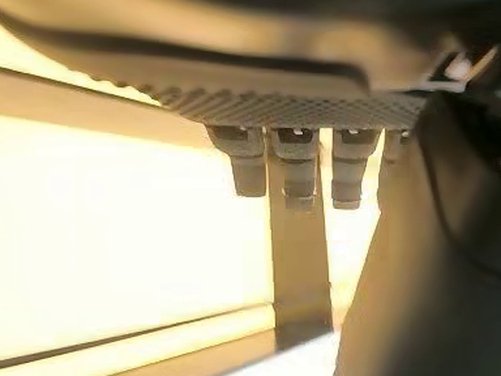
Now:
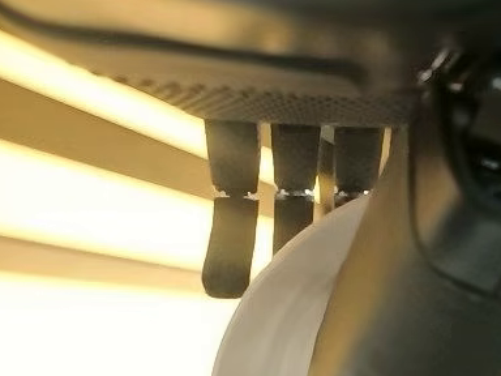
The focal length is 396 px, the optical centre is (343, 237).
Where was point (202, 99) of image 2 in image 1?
on the gripper
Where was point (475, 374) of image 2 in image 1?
on the gripper
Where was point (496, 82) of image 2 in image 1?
on the gripper
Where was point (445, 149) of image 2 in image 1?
on the gripper
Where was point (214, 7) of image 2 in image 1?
on the gripper
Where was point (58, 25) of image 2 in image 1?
on the gripper
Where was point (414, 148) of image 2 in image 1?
on the gripper
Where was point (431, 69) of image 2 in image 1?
on the gripper
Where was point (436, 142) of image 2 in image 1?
on the gripper
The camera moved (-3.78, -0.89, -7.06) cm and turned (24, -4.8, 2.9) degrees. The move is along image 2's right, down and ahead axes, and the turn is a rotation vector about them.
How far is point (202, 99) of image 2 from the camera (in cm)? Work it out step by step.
In image 1: it moves with the camera, so can't triangulate
Estimated depth: about 7.5 cm
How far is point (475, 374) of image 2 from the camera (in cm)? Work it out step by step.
In image 1: it moves with the camera, so can't triangulate
Estimated depth: about 6.6 cm
